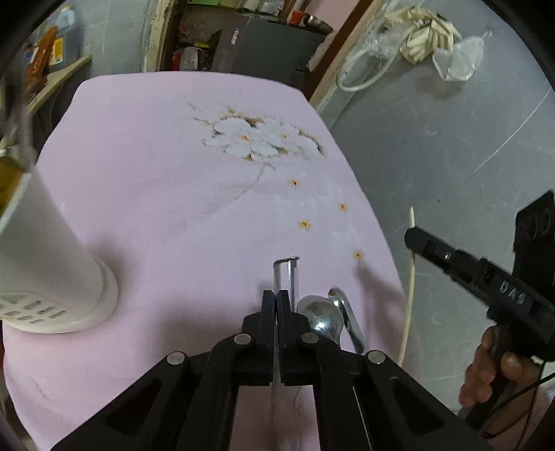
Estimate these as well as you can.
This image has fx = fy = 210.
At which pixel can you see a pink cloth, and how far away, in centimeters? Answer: 156,180, 18.6 centimetres
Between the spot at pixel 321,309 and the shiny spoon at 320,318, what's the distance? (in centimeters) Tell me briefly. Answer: Roughly 0.8 centimetres.
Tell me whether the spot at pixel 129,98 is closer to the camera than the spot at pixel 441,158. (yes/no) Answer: yes
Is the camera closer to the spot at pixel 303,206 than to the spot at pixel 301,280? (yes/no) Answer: no
